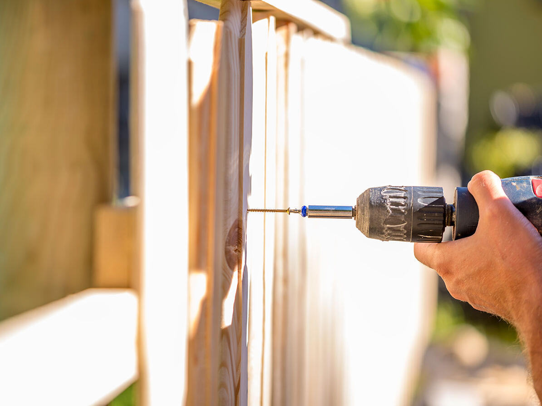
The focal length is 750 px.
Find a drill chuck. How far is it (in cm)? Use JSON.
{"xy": [402, 213], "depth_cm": 52.5}
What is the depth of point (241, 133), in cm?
53.5
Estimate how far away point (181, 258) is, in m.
0.471
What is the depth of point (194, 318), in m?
0.493
